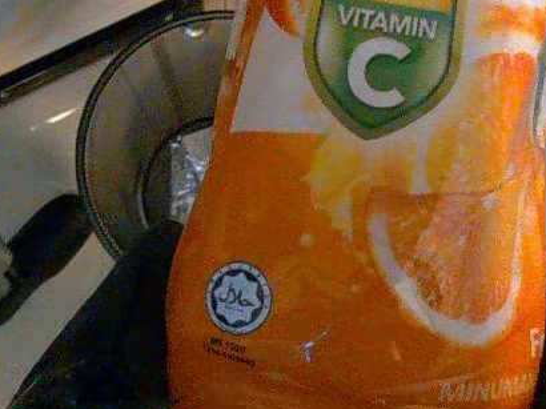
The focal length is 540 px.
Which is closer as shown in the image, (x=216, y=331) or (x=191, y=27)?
(x=216, y=331)

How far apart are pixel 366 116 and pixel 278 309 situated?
0.03m

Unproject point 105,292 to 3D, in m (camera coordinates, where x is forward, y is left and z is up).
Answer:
(0.072, 0.022, -0.012)

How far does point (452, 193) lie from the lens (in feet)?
0.20

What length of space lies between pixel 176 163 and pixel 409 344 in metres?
0.55

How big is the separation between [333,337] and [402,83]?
0.101ft

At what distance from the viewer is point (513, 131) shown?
2.50 inches

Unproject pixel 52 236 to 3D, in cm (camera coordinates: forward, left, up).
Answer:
(62.2, 25.2, -3.7)

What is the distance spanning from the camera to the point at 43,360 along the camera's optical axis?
64 mm

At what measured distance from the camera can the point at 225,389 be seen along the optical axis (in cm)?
6.5

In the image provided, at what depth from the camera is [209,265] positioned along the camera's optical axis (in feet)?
0.22

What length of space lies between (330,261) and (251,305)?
0.036 feet

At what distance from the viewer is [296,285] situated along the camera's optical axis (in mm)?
63

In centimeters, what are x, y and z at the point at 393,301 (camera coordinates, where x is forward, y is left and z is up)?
(6.1, -1.4, -1.1)

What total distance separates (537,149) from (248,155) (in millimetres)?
36

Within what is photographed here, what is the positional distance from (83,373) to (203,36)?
471mm

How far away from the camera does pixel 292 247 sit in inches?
2.48

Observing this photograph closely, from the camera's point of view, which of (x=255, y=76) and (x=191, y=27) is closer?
(x=255, y=76)

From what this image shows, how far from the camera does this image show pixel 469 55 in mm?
63

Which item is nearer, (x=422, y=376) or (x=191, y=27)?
(x=422, y=376)

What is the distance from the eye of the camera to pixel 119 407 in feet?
0.20
